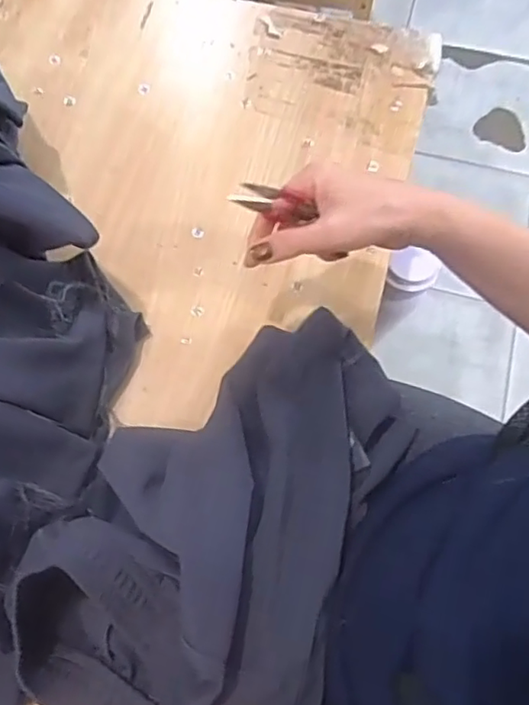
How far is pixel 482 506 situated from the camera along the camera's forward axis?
361 mm

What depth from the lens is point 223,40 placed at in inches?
25.88

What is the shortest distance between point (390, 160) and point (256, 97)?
0.148 metres

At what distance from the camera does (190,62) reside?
2.109ft

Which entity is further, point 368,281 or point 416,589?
point 368,281

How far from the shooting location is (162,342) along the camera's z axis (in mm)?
502

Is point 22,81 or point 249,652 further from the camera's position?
point 22,81

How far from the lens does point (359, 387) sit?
492mm

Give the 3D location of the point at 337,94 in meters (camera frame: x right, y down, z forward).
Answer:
(0.060, -0.252, 0.643)

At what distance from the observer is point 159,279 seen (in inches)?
20.80

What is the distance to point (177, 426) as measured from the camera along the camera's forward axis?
469mm

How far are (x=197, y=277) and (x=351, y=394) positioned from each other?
0.172 m

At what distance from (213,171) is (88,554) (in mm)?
399

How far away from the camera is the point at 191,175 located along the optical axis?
58.6 cm

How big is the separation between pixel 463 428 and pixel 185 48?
1.573 feet

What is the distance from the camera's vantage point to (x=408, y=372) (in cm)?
143.1

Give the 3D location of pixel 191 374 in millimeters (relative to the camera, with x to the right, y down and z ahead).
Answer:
(-69, 23, 495)

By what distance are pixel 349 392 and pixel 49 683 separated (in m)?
0.313

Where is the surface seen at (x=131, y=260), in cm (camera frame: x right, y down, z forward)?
(-12.9, -8.1, 53.2)

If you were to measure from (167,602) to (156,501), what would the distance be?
64mm
